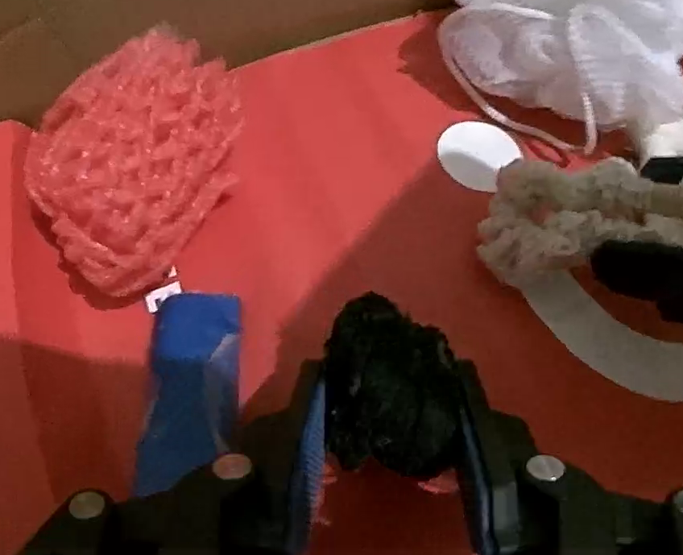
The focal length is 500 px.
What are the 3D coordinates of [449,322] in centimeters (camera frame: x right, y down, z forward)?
(3.2, 1.4, 14.4)

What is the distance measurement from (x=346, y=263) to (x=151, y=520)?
100 mm

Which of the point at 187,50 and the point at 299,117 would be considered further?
the point at 299,117

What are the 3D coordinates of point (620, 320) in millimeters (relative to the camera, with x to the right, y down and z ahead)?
(89, 15, 141)

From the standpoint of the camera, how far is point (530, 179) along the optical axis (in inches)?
5.17

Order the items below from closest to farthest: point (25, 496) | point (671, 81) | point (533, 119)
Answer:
point (25, 496)
point (671, 81)
point (533, 119)

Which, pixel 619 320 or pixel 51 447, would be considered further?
pixel 619 320

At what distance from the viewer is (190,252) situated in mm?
157

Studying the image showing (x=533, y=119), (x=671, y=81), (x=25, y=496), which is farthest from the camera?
(x=533, y=119)

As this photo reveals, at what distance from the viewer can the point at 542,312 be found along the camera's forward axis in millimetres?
143

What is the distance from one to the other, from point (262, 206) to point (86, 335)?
0.074 metres

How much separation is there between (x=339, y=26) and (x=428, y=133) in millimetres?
64

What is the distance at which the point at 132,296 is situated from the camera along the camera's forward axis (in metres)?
0.153

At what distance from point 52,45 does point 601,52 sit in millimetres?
186

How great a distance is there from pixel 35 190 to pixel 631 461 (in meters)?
0.197

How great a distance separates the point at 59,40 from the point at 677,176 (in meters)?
0.205

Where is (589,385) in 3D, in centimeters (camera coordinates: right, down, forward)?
(7.5, 3.4, 13.4)

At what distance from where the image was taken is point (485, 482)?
0.077 metres

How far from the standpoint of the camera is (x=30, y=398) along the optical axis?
0.399 ft

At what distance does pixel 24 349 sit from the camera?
5.01 inches

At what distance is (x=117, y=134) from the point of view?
0.124 metres

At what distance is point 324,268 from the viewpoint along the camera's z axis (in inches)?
6.01
